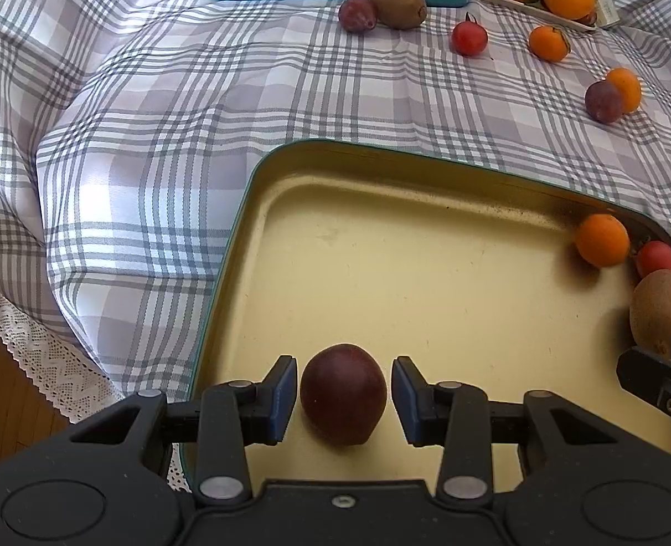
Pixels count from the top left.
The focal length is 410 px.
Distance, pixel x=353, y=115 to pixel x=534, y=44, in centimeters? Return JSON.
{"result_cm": 23.3}
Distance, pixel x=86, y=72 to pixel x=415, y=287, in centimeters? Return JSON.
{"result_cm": 38.5}
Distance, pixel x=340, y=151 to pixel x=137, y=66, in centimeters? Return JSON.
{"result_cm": 22.2}
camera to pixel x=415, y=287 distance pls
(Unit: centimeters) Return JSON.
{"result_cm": 23.1}
